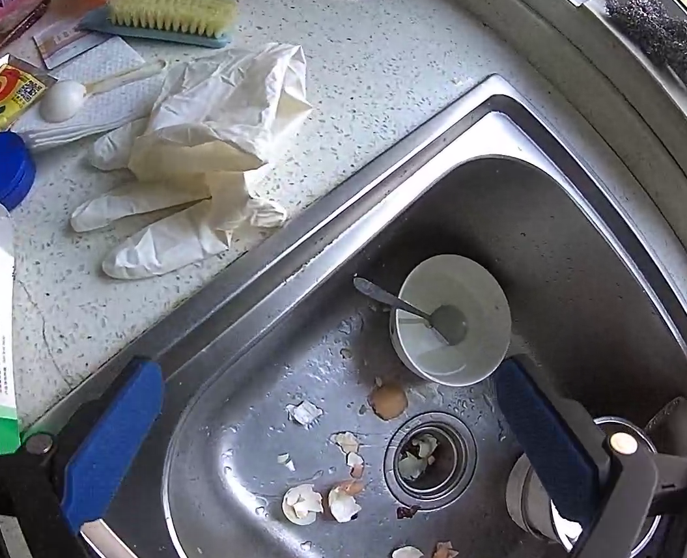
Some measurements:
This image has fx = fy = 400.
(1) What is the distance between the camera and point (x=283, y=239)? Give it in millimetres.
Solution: 188 millimetres.
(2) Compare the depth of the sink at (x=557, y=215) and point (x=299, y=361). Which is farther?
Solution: Point (x=299, y=361).
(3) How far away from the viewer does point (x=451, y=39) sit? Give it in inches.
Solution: 11.1 inches.
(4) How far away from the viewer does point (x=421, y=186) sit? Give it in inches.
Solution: 8.9 inches.
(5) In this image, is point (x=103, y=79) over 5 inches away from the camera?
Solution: Yep.
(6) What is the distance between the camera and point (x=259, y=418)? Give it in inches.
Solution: 13.2 inches.
